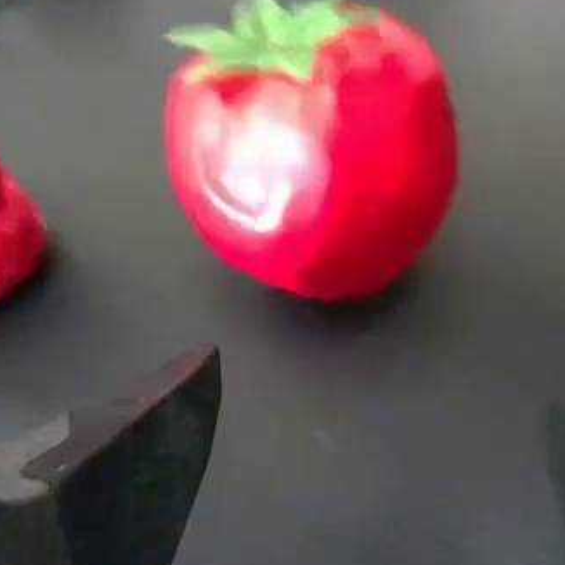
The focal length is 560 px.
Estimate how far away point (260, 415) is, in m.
0.14
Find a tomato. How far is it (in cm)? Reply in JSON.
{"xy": [311, 125], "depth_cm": 9.7}
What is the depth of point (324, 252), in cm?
10.7
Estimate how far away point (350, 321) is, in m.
0.15
